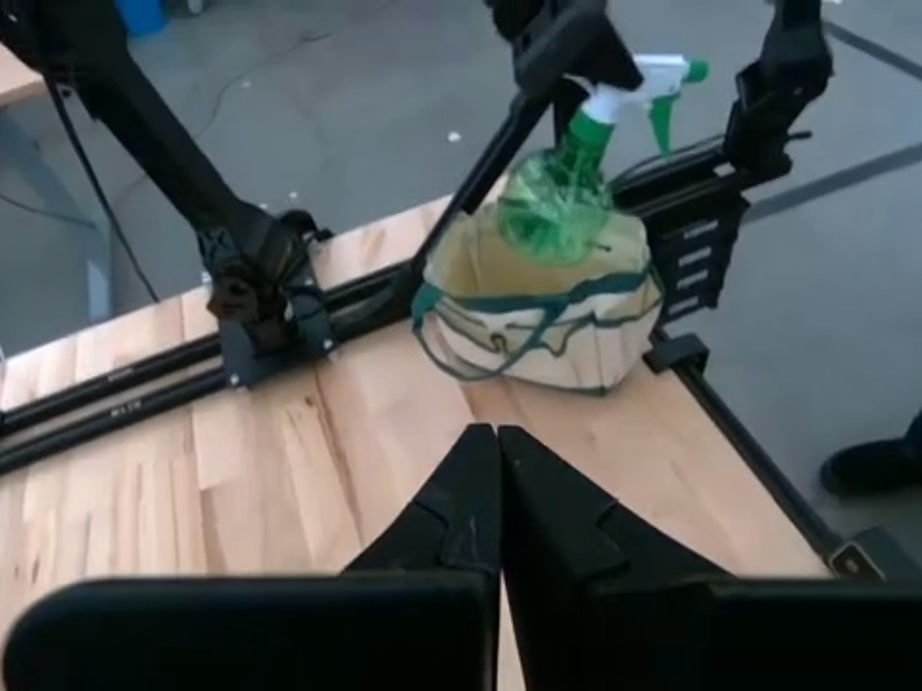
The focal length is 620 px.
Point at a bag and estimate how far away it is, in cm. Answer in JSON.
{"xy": [519, 317], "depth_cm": 52.7}
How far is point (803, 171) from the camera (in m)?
2.01
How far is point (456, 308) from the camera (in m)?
0.54
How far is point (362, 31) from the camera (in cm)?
331.9
